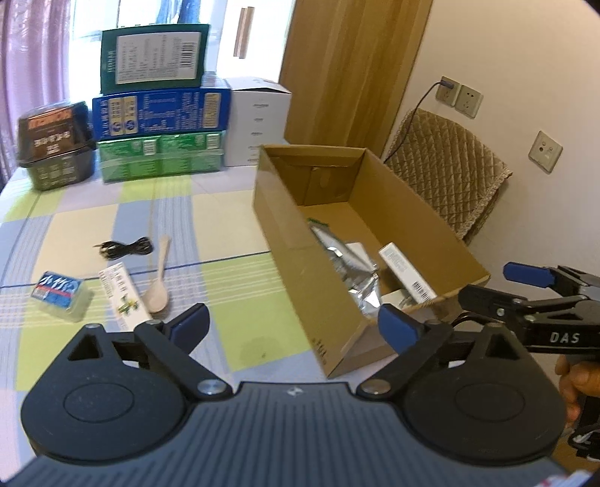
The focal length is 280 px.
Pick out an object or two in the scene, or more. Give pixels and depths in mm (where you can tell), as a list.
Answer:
- coiled black cable [126,247]
- blue wrapped packet [60,294]: 264 mm
- table [233,232]: 459 mm
- slim white carton [124,294]: 300 mm
- wooden spoon [159,283]: 353 mm

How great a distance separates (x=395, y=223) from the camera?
1.526 feet

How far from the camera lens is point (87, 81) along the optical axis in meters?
1.060

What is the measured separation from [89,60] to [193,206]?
1.432 meters

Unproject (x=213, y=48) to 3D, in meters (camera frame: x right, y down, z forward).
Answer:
(-0.439, -1.036, 1.212)

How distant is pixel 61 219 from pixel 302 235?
44.9 cm

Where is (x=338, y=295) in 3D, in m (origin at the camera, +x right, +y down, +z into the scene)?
(0.040, 0.052, 0.253)

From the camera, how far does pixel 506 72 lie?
520 millimetres

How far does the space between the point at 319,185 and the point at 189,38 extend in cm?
37.5

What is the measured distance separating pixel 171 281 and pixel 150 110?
32.6 cm

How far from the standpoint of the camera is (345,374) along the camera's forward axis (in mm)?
309

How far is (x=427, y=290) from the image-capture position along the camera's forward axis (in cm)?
34.5

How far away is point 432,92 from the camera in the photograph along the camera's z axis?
780 millimetres

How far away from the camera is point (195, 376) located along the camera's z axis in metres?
0.063

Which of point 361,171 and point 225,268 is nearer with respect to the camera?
point 225,268

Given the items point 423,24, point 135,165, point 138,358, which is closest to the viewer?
point 138,358

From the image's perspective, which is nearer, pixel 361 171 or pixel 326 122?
pixel 361 171

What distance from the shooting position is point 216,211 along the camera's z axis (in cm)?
48.9
